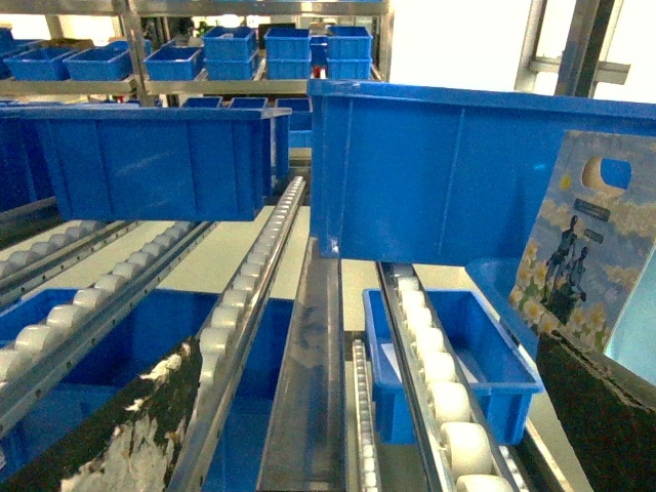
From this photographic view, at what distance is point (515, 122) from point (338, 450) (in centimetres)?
31.9

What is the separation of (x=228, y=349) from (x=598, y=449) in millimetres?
287

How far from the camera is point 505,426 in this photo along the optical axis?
865mm

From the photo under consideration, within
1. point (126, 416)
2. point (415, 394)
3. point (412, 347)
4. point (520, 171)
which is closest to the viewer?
point (126, 416)

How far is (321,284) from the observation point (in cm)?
36.9

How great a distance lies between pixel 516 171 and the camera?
1.280 feet

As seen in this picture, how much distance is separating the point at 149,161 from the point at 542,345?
630mm

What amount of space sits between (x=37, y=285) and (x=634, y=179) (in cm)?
68.6

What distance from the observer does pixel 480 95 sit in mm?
360

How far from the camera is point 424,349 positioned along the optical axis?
0.318 meters

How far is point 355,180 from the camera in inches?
15.53

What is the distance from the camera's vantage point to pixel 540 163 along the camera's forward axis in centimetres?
38.7

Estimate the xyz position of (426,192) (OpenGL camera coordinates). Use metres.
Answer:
(0.083, 0.061, -0.398)

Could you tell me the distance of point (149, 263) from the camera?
19.97 inches

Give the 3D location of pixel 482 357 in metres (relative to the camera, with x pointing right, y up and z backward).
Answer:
(0.388, -0.279, -1.130)

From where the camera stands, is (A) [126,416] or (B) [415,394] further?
(B) [415,394]

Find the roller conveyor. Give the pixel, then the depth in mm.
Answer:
[247, 297], 404 mm
